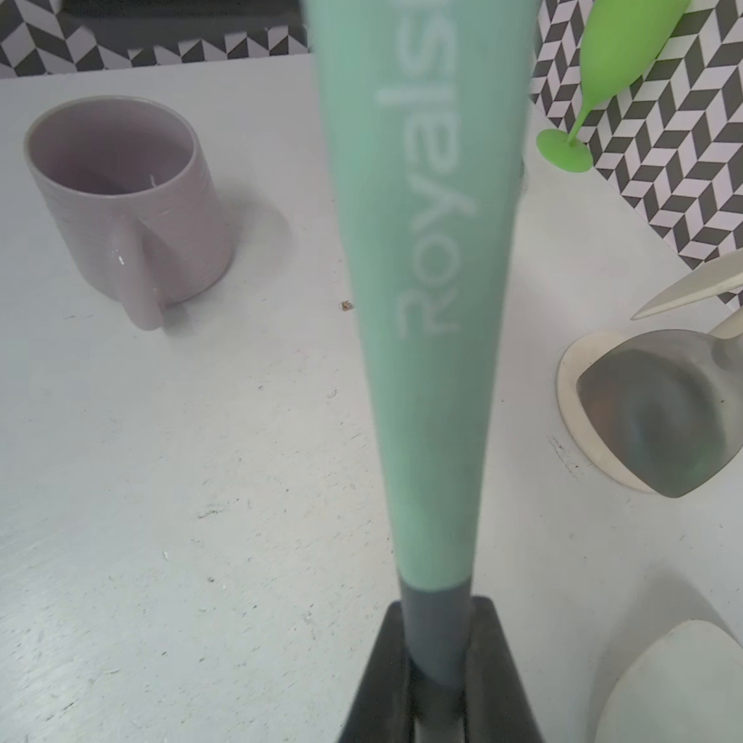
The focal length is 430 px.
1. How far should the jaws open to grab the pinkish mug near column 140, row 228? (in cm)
Approximately 9.9 cm
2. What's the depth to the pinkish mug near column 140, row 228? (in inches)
Approximately 10.7 in
